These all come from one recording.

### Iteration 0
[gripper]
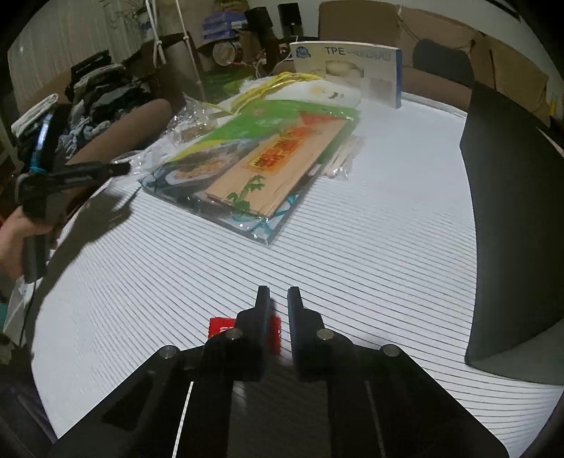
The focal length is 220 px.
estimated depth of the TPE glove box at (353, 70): 32.5cm

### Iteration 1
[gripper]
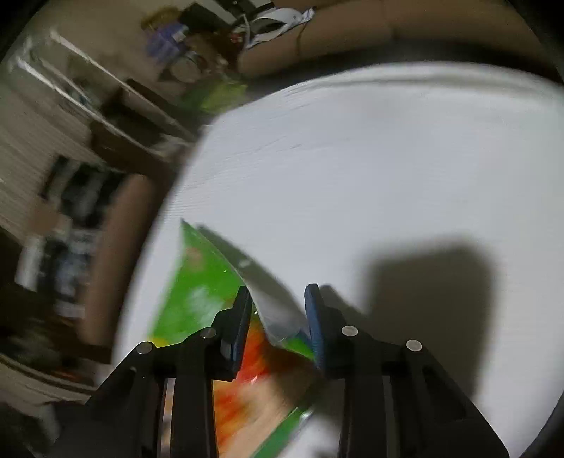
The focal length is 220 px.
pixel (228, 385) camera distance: 12.9cm
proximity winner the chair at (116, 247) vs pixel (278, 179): Pixel (278, 179)
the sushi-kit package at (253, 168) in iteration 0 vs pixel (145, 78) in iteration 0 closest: The sushi-kit package at (253, 168) in iteration 0
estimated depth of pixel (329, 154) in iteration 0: 22.2cm
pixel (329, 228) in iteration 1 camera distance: 15.2cm
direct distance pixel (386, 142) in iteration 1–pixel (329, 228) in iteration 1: 8.7cm
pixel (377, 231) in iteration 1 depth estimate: 13.1cm
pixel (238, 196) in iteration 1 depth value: 23.3cm
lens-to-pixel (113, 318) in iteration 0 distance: 13.6cm
